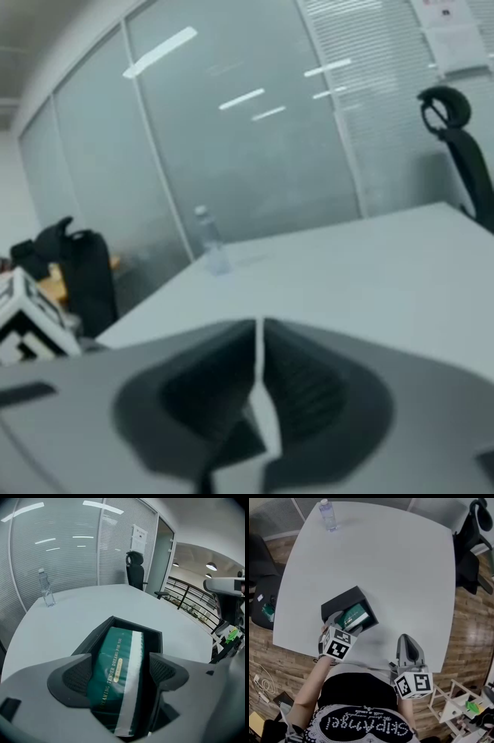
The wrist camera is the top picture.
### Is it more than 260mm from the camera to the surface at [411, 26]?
Yes.

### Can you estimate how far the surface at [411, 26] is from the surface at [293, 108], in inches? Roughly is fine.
Approximately 29in.

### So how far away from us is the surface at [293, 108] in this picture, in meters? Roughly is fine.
Approximately 0.95m.

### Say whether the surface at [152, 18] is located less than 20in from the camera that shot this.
No.

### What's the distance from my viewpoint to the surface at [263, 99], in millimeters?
Approximately 976mm.

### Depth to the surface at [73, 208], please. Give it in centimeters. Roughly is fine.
Approximately 186cm.

